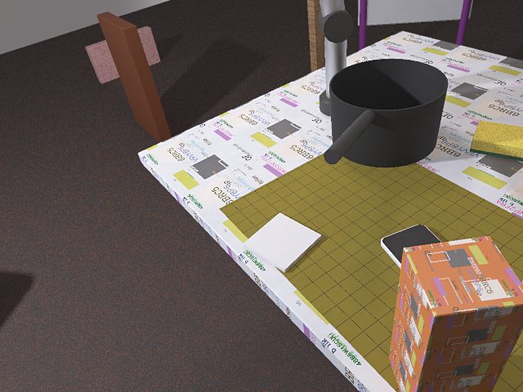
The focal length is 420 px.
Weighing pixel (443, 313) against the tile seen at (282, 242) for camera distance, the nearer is pixel (443, 313).
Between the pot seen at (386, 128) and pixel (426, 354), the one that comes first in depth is pixel (426, 354).
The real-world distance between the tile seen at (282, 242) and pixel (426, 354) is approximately 0.311 m.
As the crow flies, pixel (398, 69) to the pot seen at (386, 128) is 0.194 m.
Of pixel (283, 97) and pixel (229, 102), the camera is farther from pixel (229, 102).
